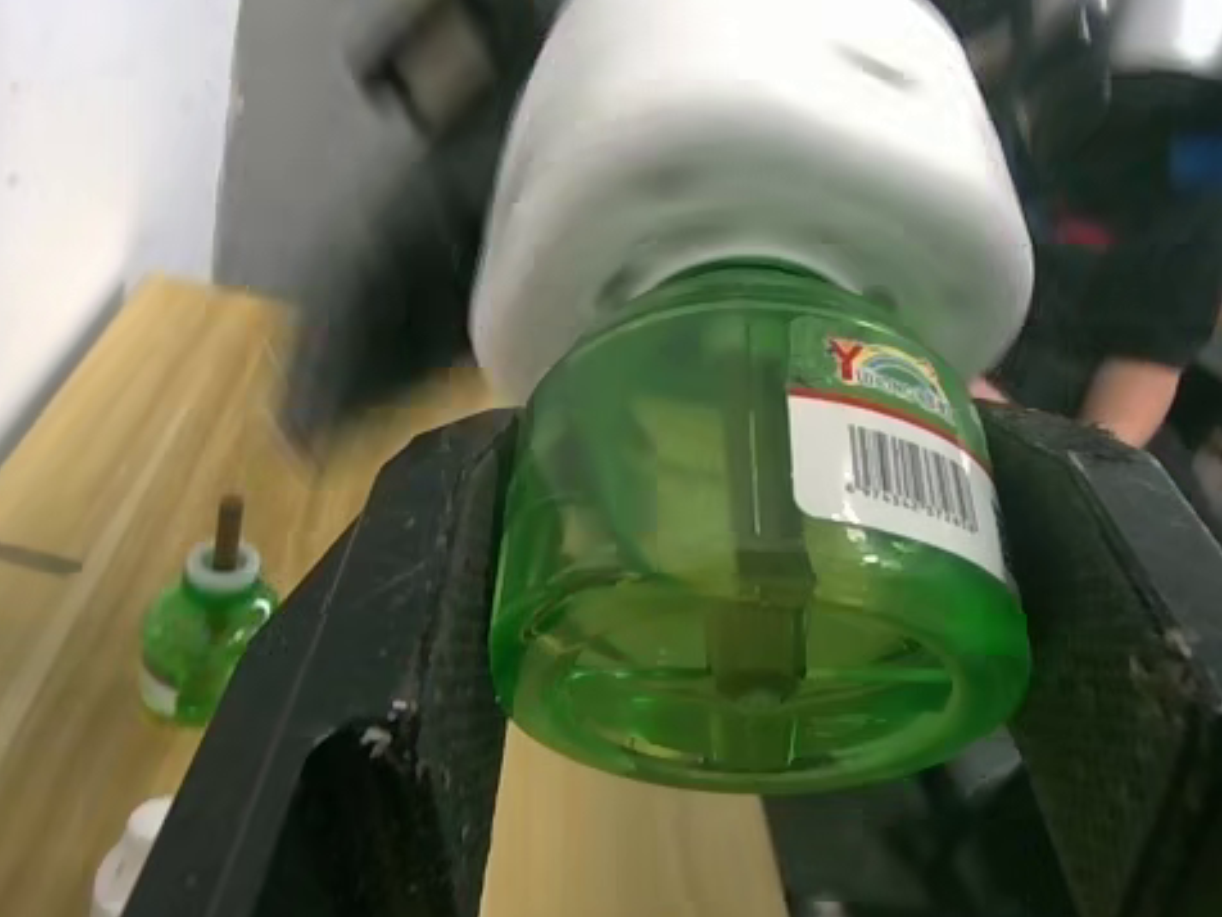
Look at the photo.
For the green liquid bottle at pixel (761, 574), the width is 4 cm.
